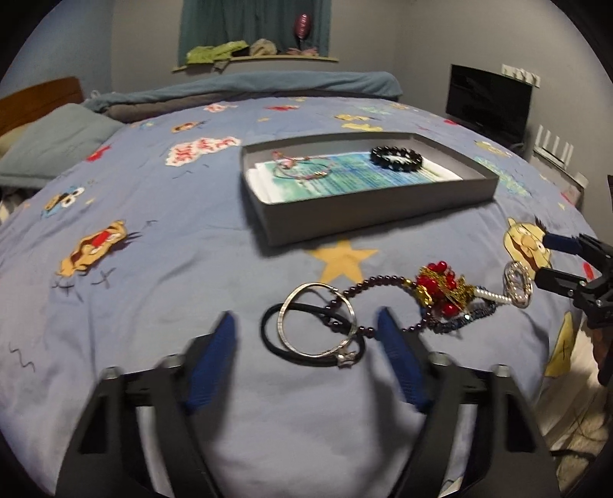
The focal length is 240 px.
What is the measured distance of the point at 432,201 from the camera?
0.639 ft

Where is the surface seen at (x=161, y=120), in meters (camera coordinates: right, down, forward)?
(-0.569, -0.518, 0.687)

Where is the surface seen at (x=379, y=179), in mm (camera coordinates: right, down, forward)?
(89, -89, 267)

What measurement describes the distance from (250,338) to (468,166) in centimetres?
34.2

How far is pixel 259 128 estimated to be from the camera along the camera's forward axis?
48.1cm

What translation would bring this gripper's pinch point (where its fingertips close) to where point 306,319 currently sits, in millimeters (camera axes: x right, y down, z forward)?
(0, 5, 9)

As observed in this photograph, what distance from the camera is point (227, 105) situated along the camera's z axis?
0.81m

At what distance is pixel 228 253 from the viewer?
17.1 cm

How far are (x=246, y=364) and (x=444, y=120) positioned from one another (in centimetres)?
107.7

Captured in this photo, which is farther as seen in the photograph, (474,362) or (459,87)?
(459,87)

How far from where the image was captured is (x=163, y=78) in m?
1.43

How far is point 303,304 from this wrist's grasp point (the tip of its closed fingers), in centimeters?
1.4

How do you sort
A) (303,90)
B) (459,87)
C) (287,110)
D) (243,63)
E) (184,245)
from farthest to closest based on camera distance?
(243,63) > (459,87) > (303,90) > (287,110) > (184,245)

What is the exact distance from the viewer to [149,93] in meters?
0.79

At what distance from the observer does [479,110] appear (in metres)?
1.07

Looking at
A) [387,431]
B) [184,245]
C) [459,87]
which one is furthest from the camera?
[459,87]

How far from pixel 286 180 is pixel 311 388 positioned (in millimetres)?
219

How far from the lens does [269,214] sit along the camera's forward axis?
0.15m

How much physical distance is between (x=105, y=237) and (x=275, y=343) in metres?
0.22

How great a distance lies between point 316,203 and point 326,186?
0.327ft

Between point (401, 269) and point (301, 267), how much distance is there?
0.07 metres

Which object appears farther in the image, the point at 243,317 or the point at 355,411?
the point at 243,317

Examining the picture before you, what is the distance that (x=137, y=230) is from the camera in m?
0.21

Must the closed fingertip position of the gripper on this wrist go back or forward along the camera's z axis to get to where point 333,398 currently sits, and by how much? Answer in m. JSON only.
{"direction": "back", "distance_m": 0.023}

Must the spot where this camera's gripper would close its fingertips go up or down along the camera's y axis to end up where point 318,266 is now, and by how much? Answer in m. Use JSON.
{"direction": "up", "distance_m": 0.025}

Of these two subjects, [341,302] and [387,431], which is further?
[341,302]

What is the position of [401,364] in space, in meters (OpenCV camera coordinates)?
(0.037, 0.043, 0.079)
